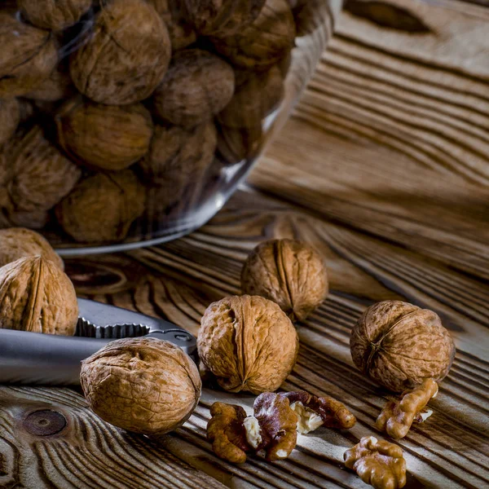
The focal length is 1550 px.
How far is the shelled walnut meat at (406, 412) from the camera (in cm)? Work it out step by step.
Endpoints: (382, 431), (435, 381)
Real size ≈ 2.5 cm
Size in the image = √((435 - 382)² + (431 - 381)²) = 73 px
Distance from the camera = focal length · real size / size in the image = 1550 · 2.5 / 73 = 53.1 cm
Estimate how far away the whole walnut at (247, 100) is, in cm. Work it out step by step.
Endpoints: (280, 68), (226, 125)
Real size ≈ 3.3 cm
Size in the image = √((280 - 226)² + (125 - 68)²) = 79 px
Distance from the camera = focal length · real size / size in the image = 1550 · 3.3 / 79 = 64.7 cm
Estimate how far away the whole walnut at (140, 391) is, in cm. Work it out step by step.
Endpoints: (80, 384), (201, 384)
Real size ≈ 3.9 cm
Size in the image = 201 - 80 = 121 px
Distance from the camera = focal length · real size / size in the image = 1550 · 3.9 / 121 = 50.0 cm
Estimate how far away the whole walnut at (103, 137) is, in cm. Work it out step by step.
Endpoints: (56, 130), (153, 130)
Real size ≈ 3.8 cm
Size in the image = 153 - 56 = 97 px
Distance from the camera = focal length · real size / size in the image = 1550 · 3.8 / 97 = 60.7 cm
